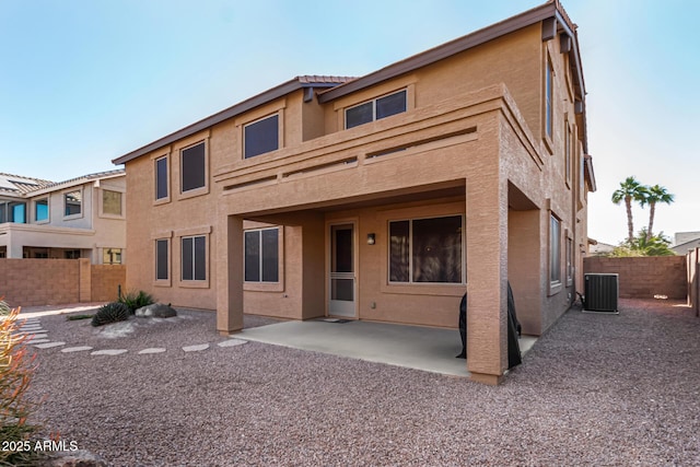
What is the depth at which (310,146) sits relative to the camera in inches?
268

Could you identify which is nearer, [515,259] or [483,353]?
[483,353]

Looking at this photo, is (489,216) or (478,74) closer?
(489,216)

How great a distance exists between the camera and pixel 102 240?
63.6ft

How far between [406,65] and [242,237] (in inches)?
219

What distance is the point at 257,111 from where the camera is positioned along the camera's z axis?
11.2 meters

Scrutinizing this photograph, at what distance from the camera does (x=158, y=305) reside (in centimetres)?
1046

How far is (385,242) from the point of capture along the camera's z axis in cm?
938

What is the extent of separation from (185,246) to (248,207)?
6454 millimetres

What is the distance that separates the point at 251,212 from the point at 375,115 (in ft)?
13.9

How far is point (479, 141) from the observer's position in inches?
193

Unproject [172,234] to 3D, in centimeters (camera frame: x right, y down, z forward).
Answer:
(-626, 4, 1341)

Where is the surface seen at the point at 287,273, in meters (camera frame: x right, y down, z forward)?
(-1.69, 1.09, 10.21)

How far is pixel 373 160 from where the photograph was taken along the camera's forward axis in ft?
19.4

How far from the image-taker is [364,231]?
973 centimetres

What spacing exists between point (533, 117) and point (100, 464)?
817 centimetres

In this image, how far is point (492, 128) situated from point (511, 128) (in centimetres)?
70

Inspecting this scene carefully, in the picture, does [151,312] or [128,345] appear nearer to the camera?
[128,345]

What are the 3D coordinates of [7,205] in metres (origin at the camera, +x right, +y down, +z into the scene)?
(-20.66, -1.71, 22.94)

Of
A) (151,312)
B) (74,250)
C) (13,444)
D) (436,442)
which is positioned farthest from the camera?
(74,250)

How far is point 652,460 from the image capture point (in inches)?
119

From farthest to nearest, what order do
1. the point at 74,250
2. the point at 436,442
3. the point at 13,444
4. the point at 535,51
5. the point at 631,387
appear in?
the point at 74,250 → the point at 535,51 → the point at 631,387 → the point at 436,442 → the point at 13,444

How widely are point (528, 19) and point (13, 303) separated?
62.6 feet
